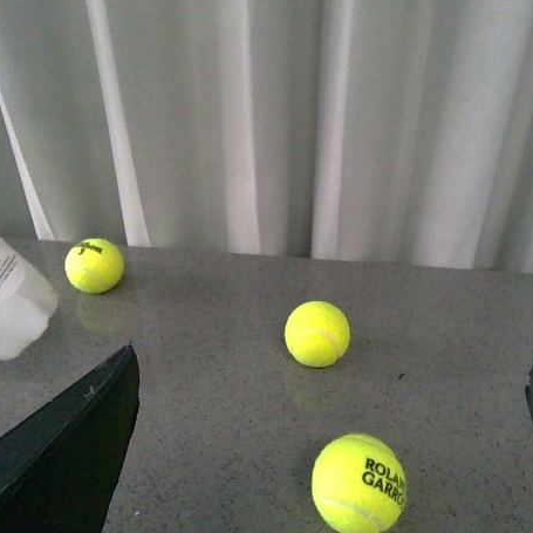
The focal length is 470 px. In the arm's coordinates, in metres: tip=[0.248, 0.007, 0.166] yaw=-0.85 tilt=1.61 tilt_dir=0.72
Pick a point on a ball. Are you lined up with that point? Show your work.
Ball: at (359, 473)
Going straight down, the gripper lands: below the image
Offset right in the image: about 0.037 m
Offset up in the image: about 0.134 m
Image right, in the arm's axes = (cos(yaw), sin(yaw)) = (cos(-0.85), sin(-0.85)) = (0.660, -0.751)
Image up, in the arm's axes = (-sin(yaw), cos(yaw)) = (0.751, 0.660)
Move = offset right * image right + offset up * image up = 0.037 * (0.660, -0.751) + 0.134 * (0.751, 0.660) = (0.125, 0.061) m
Goal = tip + move = (0.248, 0.007) + (0.125, 0.061) = (0.373, 0.068) m
Distance to move = sqrt(0.125^2 + 0.061^2) = 0.139 m
Lined up (within 0.02 m)? 0.139 >= 0.02, so no
